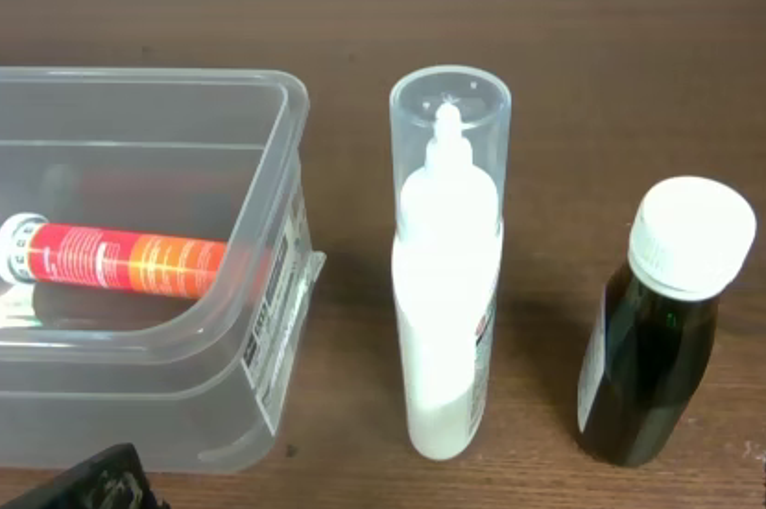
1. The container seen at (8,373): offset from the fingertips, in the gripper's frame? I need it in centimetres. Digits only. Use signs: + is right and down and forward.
[-12.0, 2.8, 6.6]
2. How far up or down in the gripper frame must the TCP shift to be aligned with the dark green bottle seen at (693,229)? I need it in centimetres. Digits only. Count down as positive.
-1.4
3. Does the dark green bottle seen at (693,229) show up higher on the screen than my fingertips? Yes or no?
Yes
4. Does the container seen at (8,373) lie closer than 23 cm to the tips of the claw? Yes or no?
Yes
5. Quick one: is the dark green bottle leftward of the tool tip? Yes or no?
No
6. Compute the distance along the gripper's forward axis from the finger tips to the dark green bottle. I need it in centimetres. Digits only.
7.2
